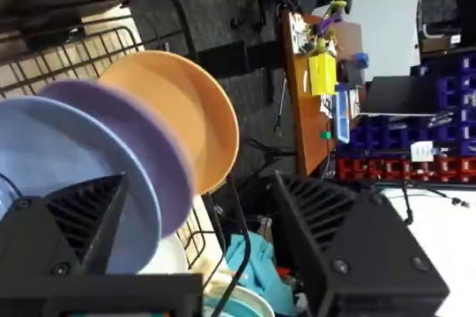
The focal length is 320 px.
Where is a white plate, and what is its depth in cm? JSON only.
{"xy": [169, 263], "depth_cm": 43.6}
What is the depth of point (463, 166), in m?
3.45
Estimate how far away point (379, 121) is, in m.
3.83
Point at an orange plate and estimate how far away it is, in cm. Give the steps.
Position in the image: (155, 75)
Edges: (135, 54), (232, 166)
Size in the image = √((232 - 135)² + (166 - 54)²) = 148 px
Actual size ≈ 15.5 cm
Distance from the camera = focal length × actual size / size in the image = 320 × 15.5 / 148 = 33.5 cm
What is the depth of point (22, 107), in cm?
23.3
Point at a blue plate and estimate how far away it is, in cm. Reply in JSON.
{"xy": [38, 141], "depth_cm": 25.9}
